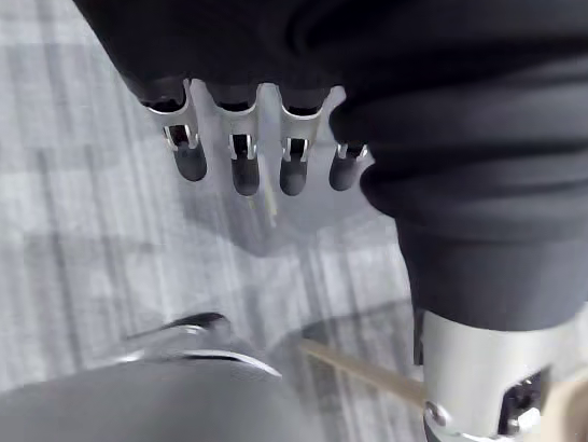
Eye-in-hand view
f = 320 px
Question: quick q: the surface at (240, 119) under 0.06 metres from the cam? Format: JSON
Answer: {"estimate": false}

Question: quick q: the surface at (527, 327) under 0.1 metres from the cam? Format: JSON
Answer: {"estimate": true}

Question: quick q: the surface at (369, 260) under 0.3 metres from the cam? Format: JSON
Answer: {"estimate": false}

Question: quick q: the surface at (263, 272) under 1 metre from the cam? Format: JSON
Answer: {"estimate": true}

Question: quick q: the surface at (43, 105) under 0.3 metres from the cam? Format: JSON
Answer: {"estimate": false}

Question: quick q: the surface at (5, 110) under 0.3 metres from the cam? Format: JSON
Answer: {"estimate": false}

